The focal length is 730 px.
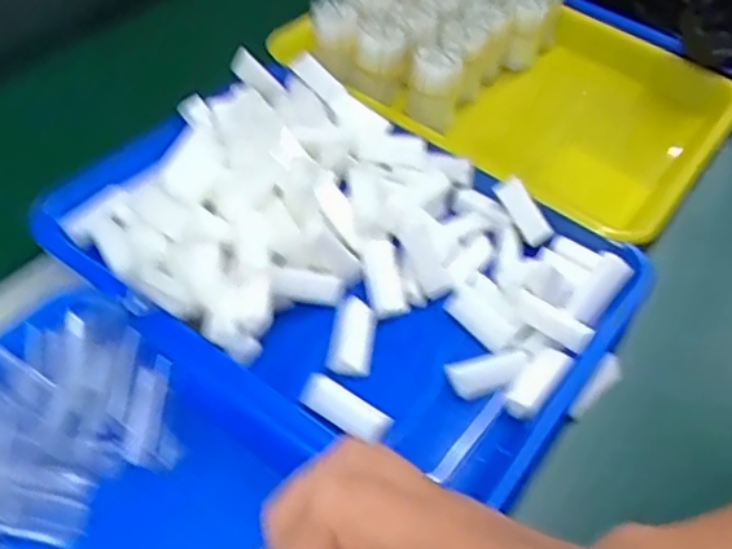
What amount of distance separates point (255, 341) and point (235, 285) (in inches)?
1.33

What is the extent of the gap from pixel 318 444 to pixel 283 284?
0.108 metres

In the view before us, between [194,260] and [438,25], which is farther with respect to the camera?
[438,25]

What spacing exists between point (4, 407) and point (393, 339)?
212 millimetres

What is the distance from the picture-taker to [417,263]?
45.8cm

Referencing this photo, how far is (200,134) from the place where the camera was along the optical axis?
0.494 meters

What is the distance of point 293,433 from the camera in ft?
1.236

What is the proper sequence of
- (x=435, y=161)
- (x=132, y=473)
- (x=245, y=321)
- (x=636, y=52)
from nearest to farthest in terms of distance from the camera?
1. (x=132, y=473)
2. (x=245, y=321)
3. (x=435, y=161)
4. (x=636, y=52)

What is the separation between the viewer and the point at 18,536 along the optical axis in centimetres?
34.4

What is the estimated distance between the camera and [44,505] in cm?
35.3

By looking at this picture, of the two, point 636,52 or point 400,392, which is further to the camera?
point 636,52

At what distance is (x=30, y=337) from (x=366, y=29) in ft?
1.065

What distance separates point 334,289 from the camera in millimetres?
456

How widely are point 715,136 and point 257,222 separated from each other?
1.367 feet

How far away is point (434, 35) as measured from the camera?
54.2 centimetres

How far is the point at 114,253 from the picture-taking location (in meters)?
0.450

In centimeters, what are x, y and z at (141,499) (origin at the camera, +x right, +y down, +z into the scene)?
(-11.2, 11.2, 36.6)

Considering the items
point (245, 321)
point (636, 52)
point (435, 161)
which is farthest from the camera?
point (636, 52)

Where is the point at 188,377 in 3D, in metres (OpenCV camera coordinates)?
(-0.095, 0.055, 0.392)

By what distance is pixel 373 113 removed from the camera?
53.0 centimetres

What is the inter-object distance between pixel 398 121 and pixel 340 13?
0.315 ft

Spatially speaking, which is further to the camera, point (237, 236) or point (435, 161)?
point (435, 161)

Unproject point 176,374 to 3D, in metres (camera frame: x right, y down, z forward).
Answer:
(-0.101, 0.054, 0.393)
